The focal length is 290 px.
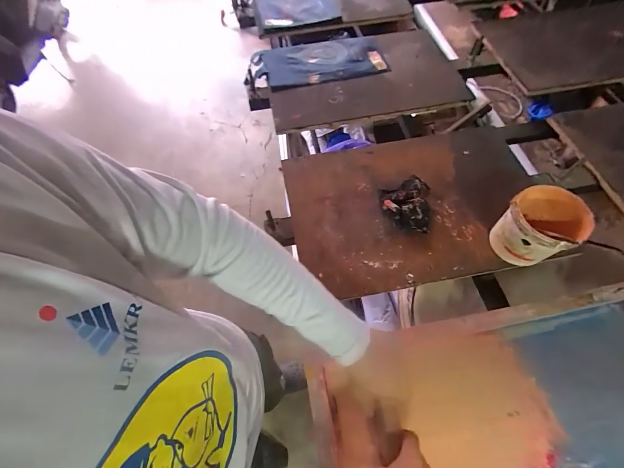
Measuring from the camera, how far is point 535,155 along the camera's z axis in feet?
7.104

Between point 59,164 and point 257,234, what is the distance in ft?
0.709

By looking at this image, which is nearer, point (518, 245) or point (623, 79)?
point (518, 245)

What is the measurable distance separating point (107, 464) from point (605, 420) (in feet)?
2.309

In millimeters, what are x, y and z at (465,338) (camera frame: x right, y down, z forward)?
(282, 192, 540)

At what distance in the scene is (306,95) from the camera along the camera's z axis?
894 millimetres

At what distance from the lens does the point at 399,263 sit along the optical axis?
0.632m

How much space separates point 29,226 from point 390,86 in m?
0.966

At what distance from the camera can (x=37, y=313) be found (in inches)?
6.48

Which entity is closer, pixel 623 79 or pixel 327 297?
pixel 327 297

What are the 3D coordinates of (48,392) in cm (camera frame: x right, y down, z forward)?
(-14.2, 8.5, 15.9)

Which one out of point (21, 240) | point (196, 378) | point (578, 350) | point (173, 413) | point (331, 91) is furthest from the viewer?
point (331, 91)

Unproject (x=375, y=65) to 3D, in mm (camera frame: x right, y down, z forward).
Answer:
(221, -588, 1023)

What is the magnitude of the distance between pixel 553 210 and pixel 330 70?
30.91 inches

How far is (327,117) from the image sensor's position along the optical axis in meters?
0.824

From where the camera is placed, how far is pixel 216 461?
1.115 feet

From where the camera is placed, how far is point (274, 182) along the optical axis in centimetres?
196.5

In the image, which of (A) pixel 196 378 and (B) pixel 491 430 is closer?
(A) pixel 196 378

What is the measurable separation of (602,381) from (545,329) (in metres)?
0.110

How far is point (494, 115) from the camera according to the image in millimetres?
2068

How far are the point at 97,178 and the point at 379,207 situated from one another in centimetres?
57.4

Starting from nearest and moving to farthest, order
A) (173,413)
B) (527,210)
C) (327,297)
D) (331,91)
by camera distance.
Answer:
(173,413) < (327,297) < (527,210) < (331,91)

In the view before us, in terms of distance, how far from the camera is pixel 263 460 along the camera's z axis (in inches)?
45.37
